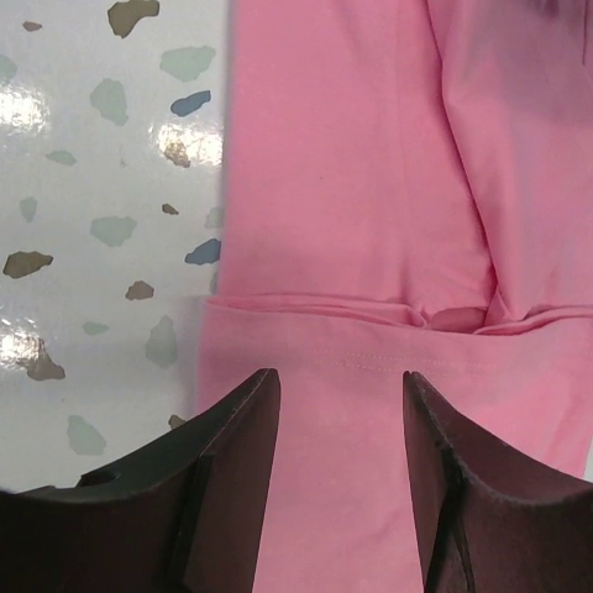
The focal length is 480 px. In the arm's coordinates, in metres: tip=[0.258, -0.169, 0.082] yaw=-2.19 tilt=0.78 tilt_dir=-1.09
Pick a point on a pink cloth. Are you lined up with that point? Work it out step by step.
Pink cloth: pixel (434, 155)
Where the gripper would land if it went straight down: (286, 337)
Offset right in the picture ~ 0.075 m
Offset up in the picture ~ 0.079 m
Picture right, in the arm's axes = (cos(yaw), sin(yaw)) = (cos(-2.19), sin(-2.19)) = (-0.580, -0.814)
Picture up, in the arm's axes = (-sin(yaw), cos(yaw)) = (0.814, -0.580)
Move = offset right * picture right + offset up * picture up = 0.075 * (-0.580, -0.814) + 0.079 * (0.814, -0.580) = (0.021, -0.107) m
Goal = tip + move = (0.258, -0.169) + (0.021, -0.107) = (0.279, -0.276) m
Length of the move = sqrt(0.021**2 + (-0.107)**2) = 0.109 m
Lined up (within 0.02 m)? 0.109 >= 0.02, so no
